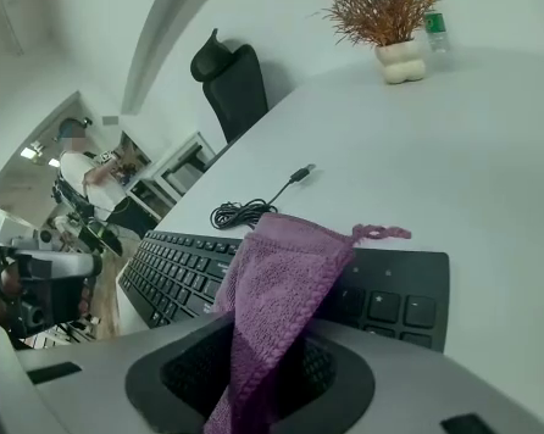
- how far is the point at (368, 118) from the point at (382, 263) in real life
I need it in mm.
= 243
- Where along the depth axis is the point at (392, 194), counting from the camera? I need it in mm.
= 148
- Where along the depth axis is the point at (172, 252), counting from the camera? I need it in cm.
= 22.3
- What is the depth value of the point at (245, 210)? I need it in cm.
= 21.1
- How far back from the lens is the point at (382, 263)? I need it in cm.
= 10.2
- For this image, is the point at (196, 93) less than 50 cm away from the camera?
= no
